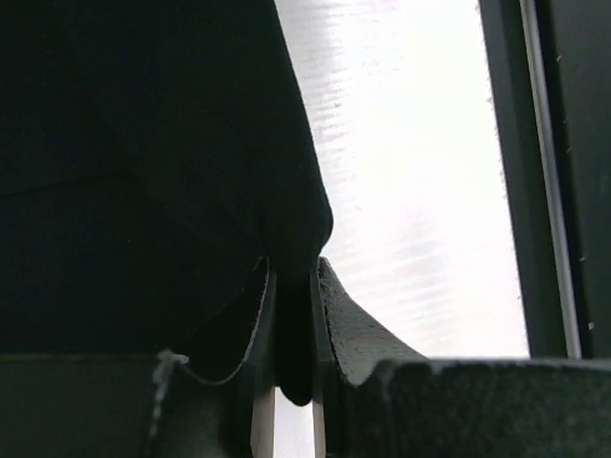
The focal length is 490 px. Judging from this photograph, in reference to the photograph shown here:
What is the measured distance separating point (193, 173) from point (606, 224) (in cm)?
21.9

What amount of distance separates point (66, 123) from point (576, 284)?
262 mm

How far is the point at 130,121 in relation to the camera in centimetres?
18.6

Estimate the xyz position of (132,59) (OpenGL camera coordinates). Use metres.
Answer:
(-0.067, 0.065, -0.184)

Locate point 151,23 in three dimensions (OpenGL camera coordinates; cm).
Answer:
(-6.0, 7.9, -18.4)

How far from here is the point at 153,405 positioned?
33 millimetres

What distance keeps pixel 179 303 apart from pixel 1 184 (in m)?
0.082

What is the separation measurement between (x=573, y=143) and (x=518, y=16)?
0.234ft

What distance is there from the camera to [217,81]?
191 millimetres

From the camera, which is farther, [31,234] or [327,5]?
[327,5]

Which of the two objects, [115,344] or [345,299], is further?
[115,344]

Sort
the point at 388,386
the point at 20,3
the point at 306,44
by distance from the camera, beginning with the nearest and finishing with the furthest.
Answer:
the point at 388,386 → the point at 20,3 → the point at 306,44

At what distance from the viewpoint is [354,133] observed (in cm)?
22.6

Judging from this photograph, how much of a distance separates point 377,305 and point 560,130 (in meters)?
0.134

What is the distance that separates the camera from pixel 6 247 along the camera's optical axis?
0.186m

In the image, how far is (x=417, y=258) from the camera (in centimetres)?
23.9

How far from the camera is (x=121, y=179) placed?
7.49 inches

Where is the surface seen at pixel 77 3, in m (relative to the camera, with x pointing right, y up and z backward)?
(-0.086, 0.085, -0.178)

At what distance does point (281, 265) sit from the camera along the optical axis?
5.37 inches

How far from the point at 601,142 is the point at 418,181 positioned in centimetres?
10.7

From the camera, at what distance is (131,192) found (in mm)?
191

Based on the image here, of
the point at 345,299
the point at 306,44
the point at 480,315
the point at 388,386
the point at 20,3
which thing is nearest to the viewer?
the point at 388,386

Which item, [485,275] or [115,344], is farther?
[485,275]
